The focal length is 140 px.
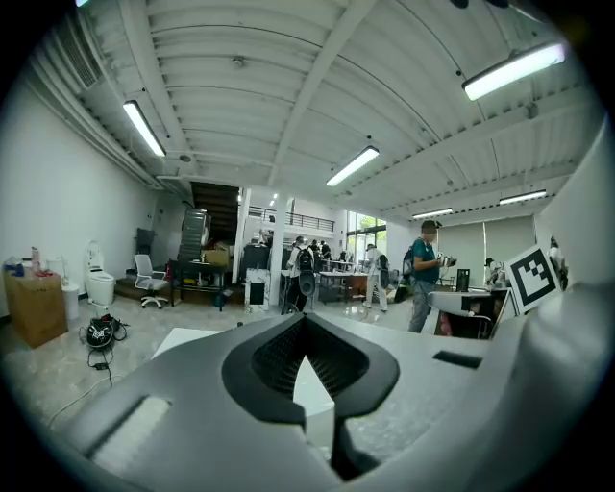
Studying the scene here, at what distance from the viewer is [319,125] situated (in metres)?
1.576

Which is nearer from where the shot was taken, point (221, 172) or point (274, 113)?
point (274, 113)

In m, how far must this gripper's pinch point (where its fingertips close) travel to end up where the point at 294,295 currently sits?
2.806

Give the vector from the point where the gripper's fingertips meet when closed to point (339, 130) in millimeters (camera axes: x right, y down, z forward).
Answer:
(429, -1576, 1511)

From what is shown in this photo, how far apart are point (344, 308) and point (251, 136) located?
3.786 m

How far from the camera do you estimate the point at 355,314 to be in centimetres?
280.1

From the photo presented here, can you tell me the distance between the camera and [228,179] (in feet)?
8.993

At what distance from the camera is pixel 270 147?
6.738 feet

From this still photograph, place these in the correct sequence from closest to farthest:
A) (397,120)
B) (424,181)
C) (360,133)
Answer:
(397,120), (360,133), (424,181)

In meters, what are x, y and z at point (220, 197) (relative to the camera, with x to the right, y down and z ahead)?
(-2.274, -1.225, 3.392)

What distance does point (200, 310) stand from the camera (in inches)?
82.21

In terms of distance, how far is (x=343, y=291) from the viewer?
3.963 m

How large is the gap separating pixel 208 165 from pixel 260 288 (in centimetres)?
276.3

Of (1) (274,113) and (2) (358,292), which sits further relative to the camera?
(2) (358,292)

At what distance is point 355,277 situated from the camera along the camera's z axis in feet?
12.555

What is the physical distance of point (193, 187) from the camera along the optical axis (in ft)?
9.484

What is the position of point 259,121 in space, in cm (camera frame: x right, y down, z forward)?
(-61.6, -160.6, 151.5)

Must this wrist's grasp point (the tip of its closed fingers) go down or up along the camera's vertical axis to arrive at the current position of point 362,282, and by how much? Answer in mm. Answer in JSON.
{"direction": "down", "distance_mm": 1035}

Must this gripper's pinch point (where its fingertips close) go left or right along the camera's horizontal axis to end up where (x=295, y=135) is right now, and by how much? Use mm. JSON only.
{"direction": "left", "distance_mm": 173}

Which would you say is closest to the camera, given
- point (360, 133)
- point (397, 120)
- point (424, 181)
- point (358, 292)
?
point (397, 120)

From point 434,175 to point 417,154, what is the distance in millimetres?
889

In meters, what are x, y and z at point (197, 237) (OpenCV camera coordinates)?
(-2.375, -0.131, 2.709)

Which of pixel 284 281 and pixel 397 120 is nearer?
pixel 397 120

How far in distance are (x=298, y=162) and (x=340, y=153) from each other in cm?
79.9

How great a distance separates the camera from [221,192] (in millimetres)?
3254

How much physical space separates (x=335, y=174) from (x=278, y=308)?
2785 millimetres

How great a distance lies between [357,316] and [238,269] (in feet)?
9.097
